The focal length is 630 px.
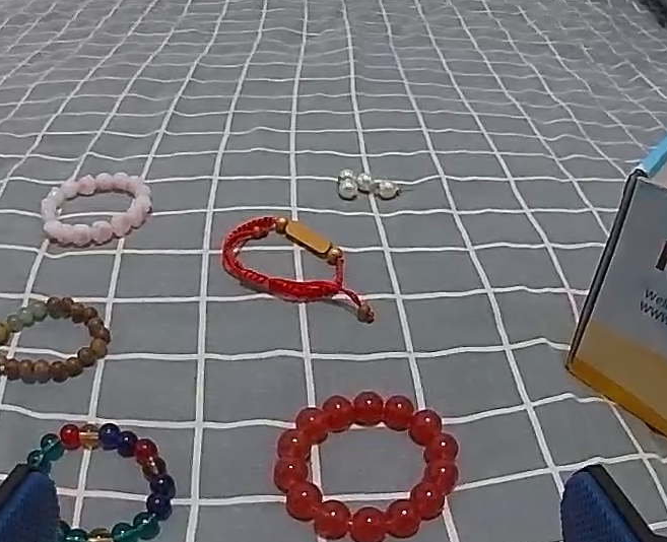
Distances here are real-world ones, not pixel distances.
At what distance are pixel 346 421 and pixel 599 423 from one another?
11.7 cm

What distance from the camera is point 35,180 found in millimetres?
391

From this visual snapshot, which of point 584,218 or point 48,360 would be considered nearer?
point 48,360

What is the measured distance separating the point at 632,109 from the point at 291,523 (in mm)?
529

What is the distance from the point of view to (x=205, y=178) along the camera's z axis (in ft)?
1.304

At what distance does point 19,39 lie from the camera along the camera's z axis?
2.125 ft

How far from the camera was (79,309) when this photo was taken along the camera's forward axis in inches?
11.76

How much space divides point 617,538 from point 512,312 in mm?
236

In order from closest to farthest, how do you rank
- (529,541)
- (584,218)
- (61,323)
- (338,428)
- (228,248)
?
(529,541) → (338,428) → (61,323) → (228,248) → (584,218)

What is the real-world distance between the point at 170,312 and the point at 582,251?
0.241 m

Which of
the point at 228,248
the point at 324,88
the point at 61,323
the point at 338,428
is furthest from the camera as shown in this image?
the point at 324,88

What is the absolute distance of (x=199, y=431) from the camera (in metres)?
0.255

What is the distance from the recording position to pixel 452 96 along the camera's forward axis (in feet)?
1.758

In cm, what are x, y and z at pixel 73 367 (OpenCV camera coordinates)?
(-12.1, 4.4, 27.1)

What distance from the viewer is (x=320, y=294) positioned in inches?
12.30

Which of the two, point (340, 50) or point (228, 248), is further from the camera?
point (340, 50)

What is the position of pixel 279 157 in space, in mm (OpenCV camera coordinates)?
(-36, -78, 422)

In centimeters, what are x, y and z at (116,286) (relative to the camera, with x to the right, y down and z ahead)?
(-11.5, 0.8, 31.7)

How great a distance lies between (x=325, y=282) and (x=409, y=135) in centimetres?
19.1

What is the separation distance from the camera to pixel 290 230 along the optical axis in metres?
0.345

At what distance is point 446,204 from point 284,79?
23.3 cm

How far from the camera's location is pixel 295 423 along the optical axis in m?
0.260

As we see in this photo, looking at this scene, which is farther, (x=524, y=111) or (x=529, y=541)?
(x=524, y=111)
